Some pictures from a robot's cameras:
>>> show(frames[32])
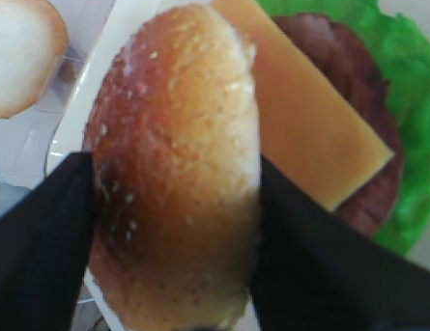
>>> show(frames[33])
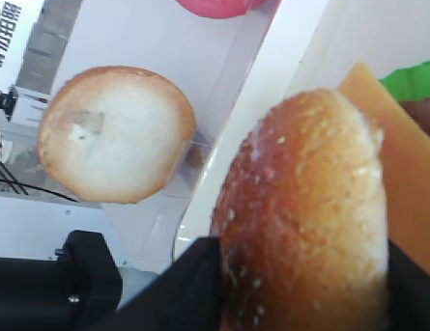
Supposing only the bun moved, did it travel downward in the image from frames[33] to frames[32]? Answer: No
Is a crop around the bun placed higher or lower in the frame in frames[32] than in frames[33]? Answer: Higher
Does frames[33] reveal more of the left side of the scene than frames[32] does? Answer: Yes
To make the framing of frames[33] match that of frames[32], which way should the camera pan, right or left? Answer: Right
